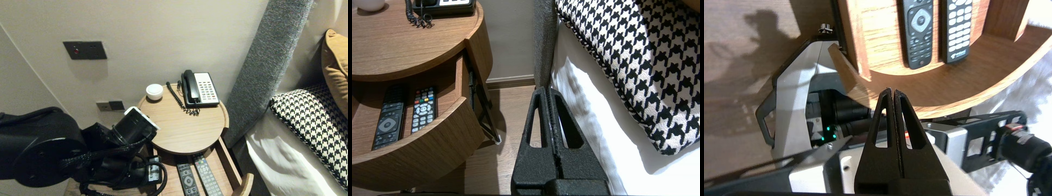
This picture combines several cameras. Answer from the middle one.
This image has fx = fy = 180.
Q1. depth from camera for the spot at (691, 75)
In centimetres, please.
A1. The spot at (691, 75) sits about 20.2 cm away.

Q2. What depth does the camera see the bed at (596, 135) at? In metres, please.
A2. The bed at (596, 135) sits about 0.299 m away.

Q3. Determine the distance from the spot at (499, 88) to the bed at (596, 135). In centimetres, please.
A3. It comes to 85.8 cm.

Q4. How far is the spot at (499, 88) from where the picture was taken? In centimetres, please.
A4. Roughly 109.4 cm.

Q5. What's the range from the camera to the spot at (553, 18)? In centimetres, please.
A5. About 44.2 cm.

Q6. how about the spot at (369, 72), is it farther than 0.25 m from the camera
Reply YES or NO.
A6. YES

